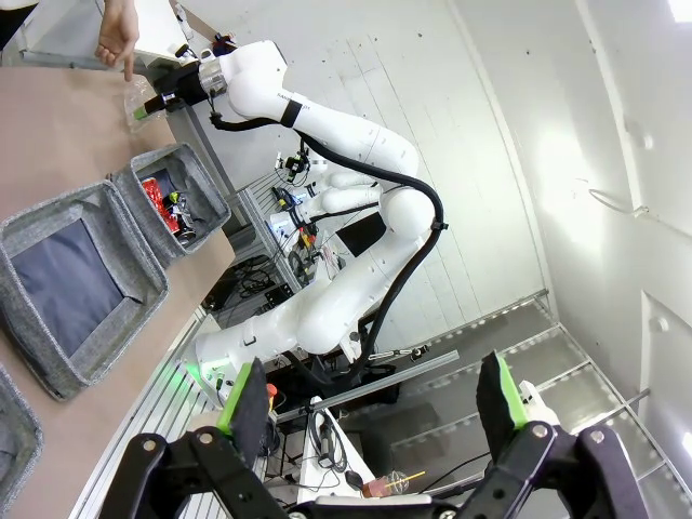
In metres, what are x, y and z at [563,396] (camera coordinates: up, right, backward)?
(-1.105, 1.806, -2.873)

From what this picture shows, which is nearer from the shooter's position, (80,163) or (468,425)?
(80,163)

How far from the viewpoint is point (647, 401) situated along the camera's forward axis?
2.44m

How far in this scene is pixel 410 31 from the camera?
3.03 metres

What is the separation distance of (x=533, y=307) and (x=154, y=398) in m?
3.88

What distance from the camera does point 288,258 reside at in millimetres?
2140

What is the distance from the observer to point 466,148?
3.41m

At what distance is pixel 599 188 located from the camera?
2.36 meters

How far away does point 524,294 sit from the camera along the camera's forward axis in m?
3.93

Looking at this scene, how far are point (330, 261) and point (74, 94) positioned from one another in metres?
2.19

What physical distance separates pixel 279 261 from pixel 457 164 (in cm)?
216.5

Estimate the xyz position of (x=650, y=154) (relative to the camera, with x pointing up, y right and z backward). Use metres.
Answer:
(0.642, 1.718, -1.720)

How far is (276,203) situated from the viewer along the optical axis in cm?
232.0

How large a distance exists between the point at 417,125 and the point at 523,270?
6.031ft

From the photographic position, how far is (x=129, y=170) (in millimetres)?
625

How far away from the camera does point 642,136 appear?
67.84 inches

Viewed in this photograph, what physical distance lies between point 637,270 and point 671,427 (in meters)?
1.33

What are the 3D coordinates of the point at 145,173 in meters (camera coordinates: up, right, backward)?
(0.201, -0.448, -0.760)

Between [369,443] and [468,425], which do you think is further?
[468,425]

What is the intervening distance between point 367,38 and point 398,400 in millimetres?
3310

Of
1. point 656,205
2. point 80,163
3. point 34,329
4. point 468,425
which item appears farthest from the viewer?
point 468,425

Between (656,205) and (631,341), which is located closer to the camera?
(656,205)

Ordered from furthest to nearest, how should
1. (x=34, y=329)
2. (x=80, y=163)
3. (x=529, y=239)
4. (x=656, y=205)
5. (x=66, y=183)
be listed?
(x=529, y=239) → (x=656, y=205) → (x=80, y=163) → (x=66, y=183) → (x=34, y=329)
